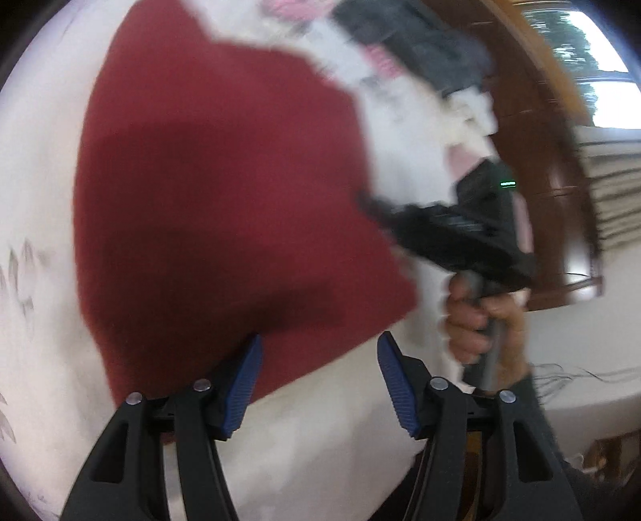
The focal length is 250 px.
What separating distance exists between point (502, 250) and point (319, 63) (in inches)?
12.24

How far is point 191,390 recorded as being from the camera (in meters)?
0.07

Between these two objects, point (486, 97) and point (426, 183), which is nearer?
point (426, 183)

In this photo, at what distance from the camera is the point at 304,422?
17.9 cm

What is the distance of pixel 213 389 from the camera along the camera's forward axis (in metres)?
0.08

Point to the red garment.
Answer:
(224, 192)

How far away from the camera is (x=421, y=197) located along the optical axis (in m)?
0.34

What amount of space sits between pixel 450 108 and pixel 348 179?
0.58 metres

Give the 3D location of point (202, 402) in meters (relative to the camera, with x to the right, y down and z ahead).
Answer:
(-0.041, 0.045, 0.069)

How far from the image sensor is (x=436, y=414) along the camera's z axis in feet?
0.23

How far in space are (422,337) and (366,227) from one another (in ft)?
0.63

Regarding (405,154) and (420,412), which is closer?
(420,412)

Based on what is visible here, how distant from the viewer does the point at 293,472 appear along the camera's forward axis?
0.16 m

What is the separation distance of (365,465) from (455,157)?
0.59m

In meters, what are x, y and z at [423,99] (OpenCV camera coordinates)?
(0.237, -0.395, 0.429)

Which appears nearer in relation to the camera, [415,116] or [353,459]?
[353,459]

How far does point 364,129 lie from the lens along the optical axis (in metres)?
0.28

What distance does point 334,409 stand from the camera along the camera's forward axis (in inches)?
7.97

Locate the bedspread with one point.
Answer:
[36, 168]
